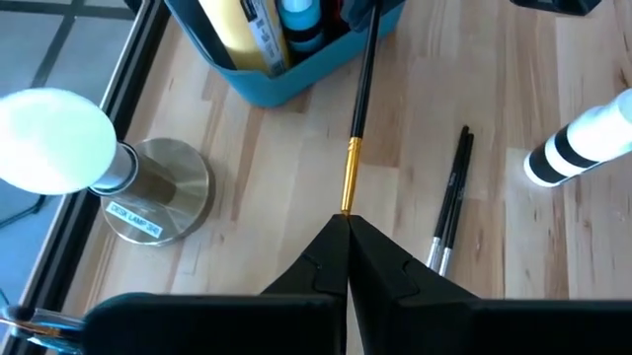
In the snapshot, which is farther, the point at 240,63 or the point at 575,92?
the point at 575,92

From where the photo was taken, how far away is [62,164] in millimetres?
170

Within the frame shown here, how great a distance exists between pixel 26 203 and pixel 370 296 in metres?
1.698

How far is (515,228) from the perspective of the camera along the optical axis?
25.4 cm

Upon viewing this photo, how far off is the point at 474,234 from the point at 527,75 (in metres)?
0.161

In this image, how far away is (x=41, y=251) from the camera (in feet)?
0.914

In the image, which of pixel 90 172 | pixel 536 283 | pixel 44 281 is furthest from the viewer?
pixel 44 281

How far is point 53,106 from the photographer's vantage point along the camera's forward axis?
0.530 feet

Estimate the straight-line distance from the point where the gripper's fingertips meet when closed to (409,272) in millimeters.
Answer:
43

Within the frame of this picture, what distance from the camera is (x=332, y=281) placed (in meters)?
0.064

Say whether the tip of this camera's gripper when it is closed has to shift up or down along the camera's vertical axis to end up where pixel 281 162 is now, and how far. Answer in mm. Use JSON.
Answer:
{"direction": "up", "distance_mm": 36}

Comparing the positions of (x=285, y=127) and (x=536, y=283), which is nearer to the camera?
(x=536, y=283)

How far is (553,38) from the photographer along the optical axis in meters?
0.301

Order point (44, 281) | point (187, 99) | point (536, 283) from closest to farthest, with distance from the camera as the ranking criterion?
point (536, 283)
point (44, 281)
point (187, 99)

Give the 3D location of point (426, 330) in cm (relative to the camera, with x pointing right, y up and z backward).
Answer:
(1.6, -2.2, -4.7)

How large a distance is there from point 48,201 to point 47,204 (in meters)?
0.012

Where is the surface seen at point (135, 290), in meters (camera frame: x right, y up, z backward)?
(-0.158, -0.096, -0.275)

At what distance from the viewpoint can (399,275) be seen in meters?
0.066

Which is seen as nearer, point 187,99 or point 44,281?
point 44,281

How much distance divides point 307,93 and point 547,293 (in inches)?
10.31

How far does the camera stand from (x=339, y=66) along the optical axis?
312 mm

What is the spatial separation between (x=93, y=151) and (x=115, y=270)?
0.153 metres

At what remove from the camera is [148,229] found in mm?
268

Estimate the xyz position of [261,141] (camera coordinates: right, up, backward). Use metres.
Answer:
(-0.054, 0.037, -0.305)

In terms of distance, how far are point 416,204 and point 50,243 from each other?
0.320m

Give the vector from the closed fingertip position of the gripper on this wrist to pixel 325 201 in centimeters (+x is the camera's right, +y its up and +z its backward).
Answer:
(-0.4, 0.0, -17.1)

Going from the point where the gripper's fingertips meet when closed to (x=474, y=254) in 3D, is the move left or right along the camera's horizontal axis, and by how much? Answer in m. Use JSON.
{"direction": "right", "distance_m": 0.114}
